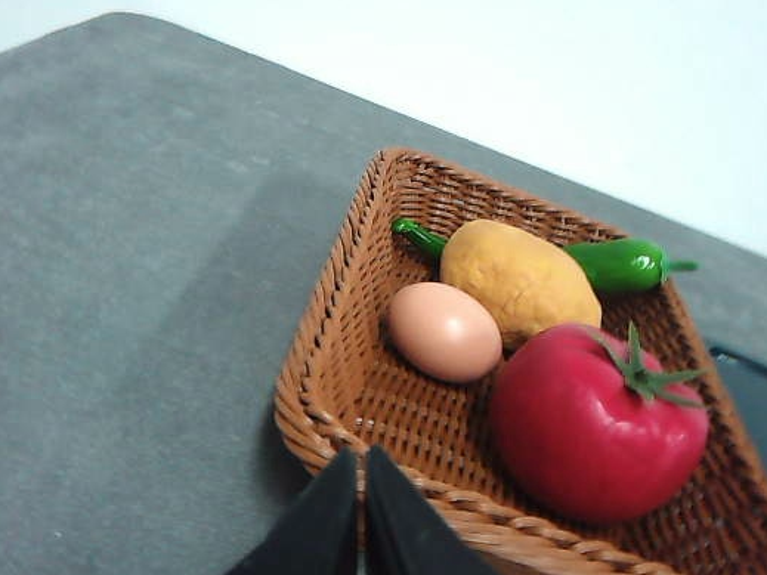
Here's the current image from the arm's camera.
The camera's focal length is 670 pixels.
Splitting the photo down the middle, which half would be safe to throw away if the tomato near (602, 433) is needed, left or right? left
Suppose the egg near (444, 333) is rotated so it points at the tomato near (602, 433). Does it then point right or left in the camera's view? right
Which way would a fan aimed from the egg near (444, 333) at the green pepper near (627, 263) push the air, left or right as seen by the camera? right
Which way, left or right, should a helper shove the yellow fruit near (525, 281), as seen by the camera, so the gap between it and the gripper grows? right
